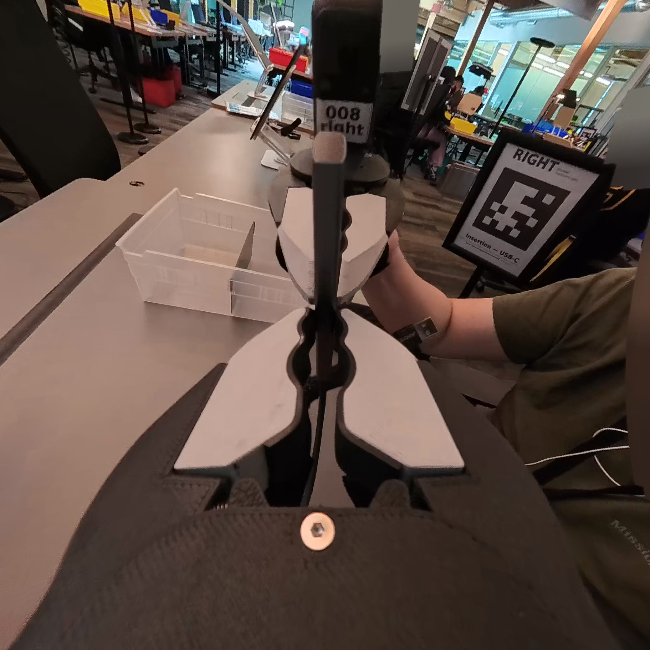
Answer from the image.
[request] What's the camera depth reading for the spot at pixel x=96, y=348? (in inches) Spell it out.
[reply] Fifteen inches.
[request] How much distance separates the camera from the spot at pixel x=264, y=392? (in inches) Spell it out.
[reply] Three inches.
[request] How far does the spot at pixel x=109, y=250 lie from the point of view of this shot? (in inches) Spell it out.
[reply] Twenty inches.
